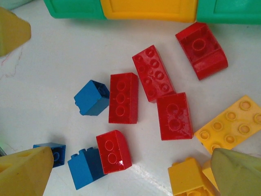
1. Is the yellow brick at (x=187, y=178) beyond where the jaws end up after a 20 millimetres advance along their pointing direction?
yep
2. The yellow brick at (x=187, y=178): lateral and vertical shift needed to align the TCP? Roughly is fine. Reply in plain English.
To line the gripper up with the yellow brick at (x=187, y=178), it should move 55 millimetres to the right and 67 millimetres down.
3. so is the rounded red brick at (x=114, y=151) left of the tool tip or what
yep
